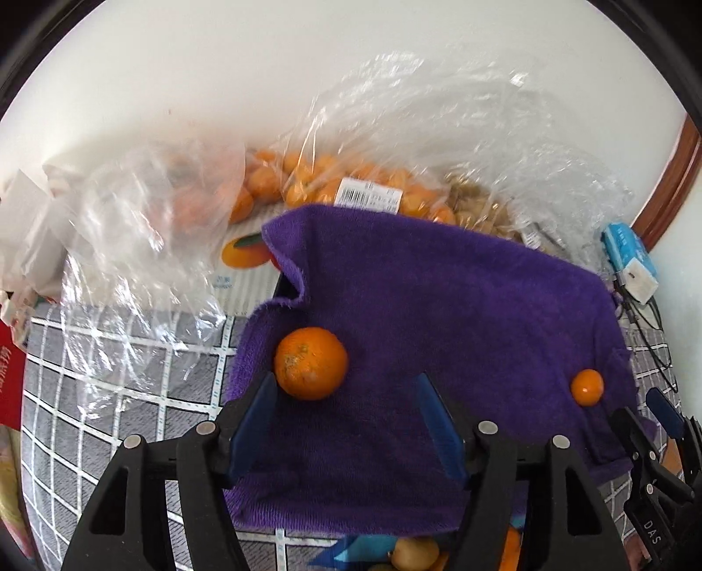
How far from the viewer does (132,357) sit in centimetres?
14.7

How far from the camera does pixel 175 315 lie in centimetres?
16.3

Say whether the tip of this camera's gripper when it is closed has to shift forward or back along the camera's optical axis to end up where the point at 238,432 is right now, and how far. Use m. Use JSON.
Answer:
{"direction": "back", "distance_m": 0.059}

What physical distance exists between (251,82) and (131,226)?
0.195 m

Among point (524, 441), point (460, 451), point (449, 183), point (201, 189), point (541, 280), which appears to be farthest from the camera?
point (449, 183)

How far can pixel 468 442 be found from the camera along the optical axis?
0.067m

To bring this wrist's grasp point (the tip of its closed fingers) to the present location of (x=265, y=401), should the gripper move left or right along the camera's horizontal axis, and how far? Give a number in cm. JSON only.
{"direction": "left", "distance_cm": 3.1}

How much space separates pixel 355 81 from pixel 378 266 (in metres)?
0.173

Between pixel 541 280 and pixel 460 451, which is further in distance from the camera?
pixel 541 280

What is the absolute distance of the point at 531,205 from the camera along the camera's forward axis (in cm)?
22.2

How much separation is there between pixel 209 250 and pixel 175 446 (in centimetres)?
12.8

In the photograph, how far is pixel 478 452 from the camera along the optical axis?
6.5cm

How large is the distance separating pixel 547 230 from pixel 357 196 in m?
0.207

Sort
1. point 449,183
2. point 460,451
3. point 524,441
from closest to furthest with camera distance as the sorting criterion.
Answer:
1. point 460,451
2. point 524,441
3. point 449,183

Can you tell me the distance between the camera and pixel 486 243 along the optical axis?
200mm

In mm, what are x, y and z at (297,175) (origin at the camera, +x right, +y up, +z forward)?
(-45, 119, 226)

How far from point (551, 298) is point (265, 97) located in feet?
1.192

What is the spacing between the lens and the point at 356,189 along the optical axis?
223 millimetres

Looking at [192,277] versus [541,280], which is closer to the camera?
[192,277]

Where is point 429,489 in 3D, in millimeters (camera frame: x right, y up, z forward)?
(49, -109, 127)

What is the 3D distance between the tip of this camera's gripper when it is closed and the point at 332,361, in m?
0.012

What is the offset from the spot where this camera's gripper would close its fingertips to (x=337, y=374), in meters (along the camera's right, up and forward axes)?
(-0.005, -0.002, 0.008)

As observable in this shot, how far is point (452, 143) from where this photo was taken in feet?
0.753

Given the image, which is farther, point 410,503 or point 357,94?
point 357,94

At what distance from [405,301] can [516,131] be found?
24.0 cm

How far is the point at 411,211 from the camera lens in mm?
220

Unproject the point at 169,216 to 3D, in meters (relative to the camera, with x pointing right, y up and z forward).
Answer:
(-0.130, 0.065, 0.159)
